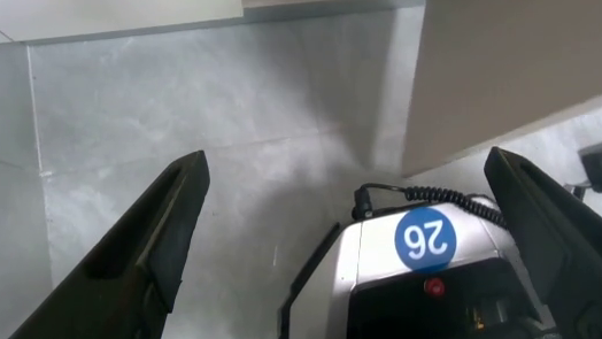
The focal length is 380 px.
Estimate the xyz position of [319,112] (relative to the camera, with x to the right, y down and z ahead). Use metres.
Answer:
(0.043, -0.123, 0.821)

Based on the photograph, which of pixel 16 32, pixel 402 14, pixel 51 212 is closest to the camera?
pixel 16 32

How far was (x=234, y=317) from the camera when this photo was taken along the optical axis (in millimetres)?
744

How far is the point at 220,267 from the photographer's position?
2.470 feet

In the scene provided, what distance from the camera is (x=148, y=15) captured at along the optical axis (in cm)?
62.1

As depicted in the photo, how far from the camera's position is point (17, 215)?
66.5 cm

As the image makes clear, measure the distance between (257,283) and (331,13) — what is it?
23.27 inches

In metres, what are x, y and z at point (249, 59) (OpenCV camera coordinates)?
(-0.107, -0.235, 0.819)

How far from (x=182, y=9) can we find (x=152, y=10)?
4.5 centimetres

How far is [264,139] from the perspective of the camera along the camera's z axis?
0.796 m

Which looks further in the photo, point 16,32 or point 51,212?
point 51,212

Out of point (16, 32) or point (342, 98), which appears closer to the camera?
point (16, 32)

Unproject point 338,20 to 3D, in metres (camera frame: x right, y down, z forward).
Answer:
(0.086, -0.337, 0.855)

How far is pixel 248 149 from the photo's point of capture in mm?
789

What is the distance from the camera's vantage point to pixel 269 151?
79.4cm

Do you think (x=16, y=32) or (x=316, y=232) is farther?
(x=316, y=232)

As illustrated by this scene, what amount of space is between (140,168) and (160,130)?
85 mm

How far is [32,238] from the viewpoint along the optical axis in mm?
690

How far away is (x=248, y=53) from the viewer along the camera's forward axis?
82.0 centimetres

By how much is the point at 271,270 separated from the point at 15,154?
502mm

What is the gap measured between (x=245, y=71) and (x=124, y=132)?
0.272 m

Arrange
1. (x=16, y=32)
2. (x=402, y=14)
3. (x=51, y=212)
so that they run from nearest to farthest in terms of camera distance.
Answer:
(x=16, y=32), (x=51, y=212), (x=402, y=14)

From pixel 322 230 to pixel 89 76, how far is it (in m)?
0.563
